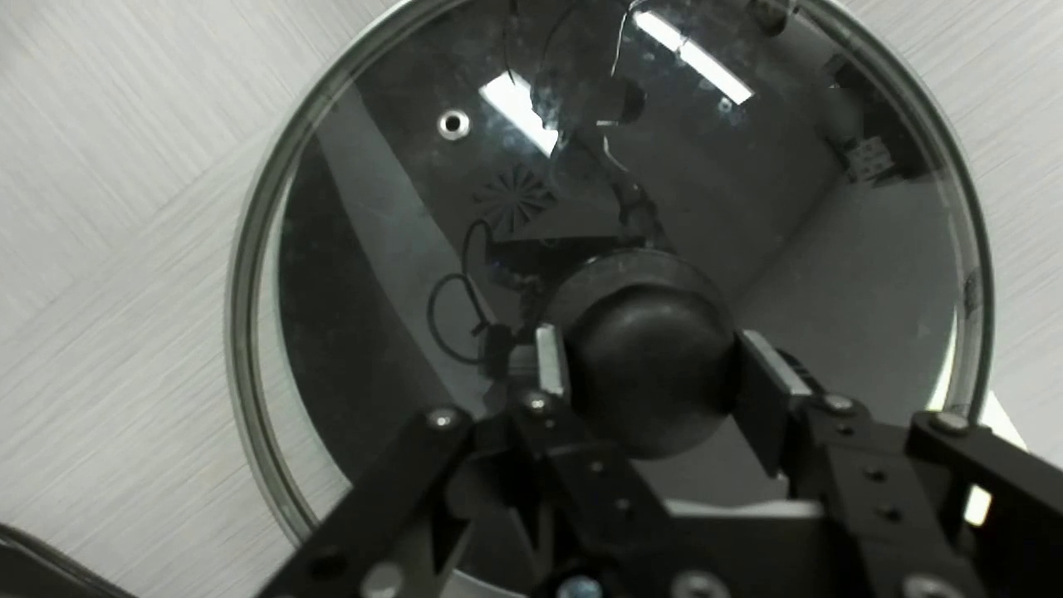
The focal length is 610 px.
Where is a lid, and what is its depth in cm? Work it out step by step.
Position in the image: (521, 138)
Endpoints: (230, 293), (961, 155)
Apparent size = √((961 − 230)² + (293 − 155)²) = 744 px
True size ≈ 25.5 cm
Depth = focal length × true size ÷ apparent size = 610 × 25.5 ÷ 744 = 20.9 cm
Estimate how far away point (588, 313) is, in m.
0.167
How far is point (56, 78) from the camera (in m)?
0.311
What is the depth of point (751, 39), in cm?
20.7
